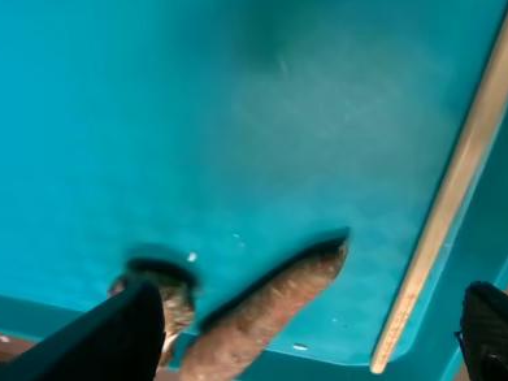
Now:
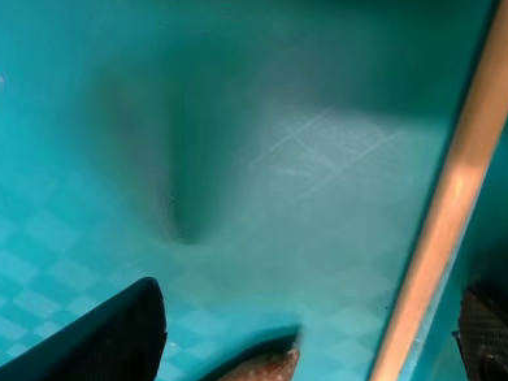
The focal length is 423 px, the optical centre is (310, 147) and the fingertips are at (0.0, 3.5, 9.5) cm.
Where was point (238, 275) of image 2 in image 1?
[297, 177]
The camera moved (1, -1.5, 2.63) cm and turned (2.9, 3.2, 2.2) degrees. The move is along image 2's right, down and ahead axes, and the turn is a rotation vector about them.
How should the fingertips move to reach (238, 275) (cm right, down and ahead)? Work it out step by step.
In image 1: (297, 177)
Lens distortion: small
With the camera's turn undone = (297, 177) rotated by (-2.9, -3.2, -2.2) degrees = (275, 200)
Shift in y = 200 - 275 = -75 px
Pixels from centre = 200 - 147 = 53 px
Depth = (focal length × move down - pixels from centre × move ahead) / shift = (423 × (-1.5) - 53 × 2.63) / (-75) = (-634.5 - 139.39) / (-75) = -773.89 / (-75) = 10.3 cm
Right of the camera = (x - centre x) × depth / focal length = (238 - 310) × 10.3 / 423 = -1.8 cm
Down from the camera = (y - centre y) × depth / focal length = (275 - 147) × 10.3 / 423 = 3.1 cm
From the fingertips = (right, down, depth) - fingertips = (-1.8, 3.1, 10.3) - (0.0, 3.5, 9.5) = (-1.8, -0.4, 0.8) cm
Between the fingers? maybe
